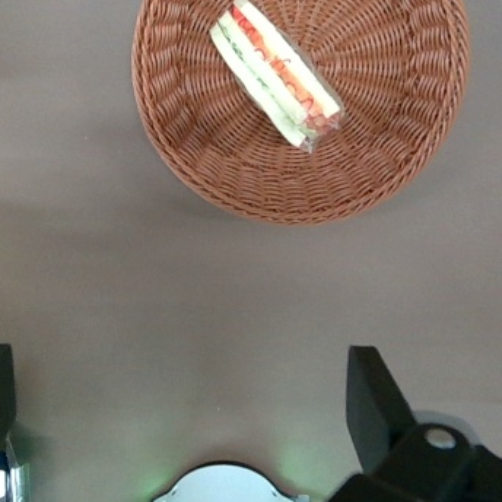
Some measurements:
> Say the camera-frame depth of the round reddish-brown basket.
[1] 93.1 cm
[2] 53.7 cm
[2] 53.7 cm
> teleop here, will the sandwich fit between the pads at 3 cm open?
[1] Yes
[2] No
[2] No
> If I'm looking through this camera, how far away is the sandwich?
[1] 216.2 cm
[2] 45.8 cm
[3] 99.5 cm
[2] 45.8 cm
